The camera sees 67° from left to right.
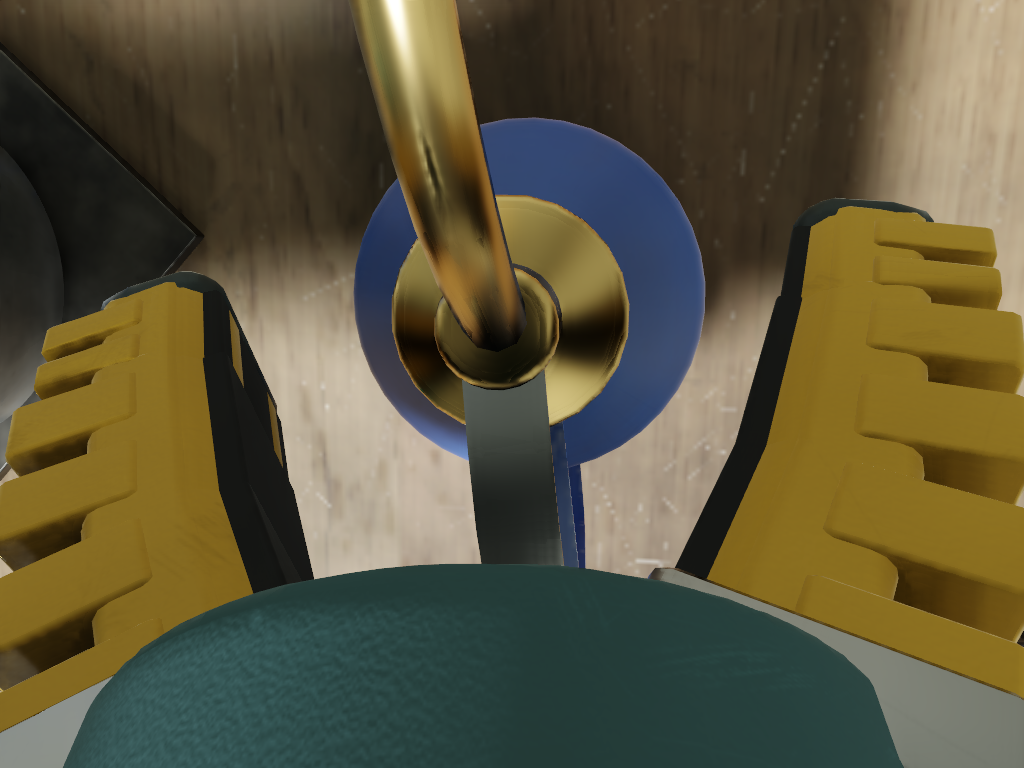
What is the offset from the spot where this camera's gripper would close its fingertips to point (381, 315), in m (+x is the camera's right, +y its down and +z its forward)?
(-0.026, -0.009, 0.040)

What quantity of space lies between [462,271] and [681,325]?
0.084 m

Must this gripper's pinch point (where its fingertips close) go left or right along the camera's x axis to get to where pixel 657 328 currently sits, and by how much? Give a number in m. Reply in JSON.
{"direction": "right", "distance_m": 0.029}

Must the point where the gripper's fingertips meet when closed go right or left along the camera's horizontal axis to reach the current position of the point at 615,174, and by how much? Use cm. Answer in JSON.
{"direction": "right", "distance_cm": 2.1}

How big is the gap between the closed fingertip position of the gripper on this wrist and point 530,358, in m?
0.011

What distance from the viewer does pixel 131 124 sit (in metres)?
0.238

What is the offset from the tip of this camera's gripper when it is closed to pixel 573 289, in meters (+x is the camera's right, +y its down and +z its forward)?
(0.010, -0.009, 0.004)

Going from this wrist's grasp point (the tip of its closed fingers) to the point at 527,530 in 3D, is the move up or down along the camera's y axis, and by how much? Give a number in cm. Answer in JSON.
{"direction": "down", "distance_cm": 2.7}

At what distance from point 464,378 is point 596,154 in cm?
6.8

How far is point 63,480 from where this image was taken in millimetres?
83

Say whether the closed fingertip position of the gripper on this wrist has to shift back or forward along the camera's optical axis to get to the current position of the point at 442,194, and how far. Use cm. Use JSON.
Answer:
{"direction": "back", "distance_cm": 4.4}

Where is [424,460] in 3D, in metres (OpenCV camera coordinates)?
(-0.028, 0.025, 0.248)

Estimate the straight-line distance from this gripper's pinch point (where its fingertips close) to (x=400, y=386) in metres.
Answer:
0.051

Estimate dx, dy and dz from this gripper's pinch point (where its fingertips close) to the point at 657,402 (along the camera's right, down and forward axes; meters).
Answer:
(0.032, 0.010, 0.046)

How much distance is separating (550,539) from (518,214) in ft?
0.168

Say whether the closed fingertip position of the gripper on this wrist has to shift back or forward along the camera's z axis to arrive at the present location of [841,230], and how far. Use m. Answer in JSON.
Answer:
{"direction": "back", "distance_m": 0.018}

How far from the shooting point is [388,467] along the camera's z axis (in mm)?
249

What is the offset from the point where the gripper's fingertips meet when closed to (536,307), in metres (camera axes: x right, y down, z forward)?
(0.004, -0.005, -0.012)

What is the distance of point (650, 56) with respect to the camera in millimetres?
222

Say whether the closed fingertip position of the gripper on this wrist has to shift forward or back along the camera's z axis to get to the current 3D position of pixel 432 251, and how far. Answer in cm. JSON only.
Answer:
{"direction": "back", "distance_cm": 3.6}
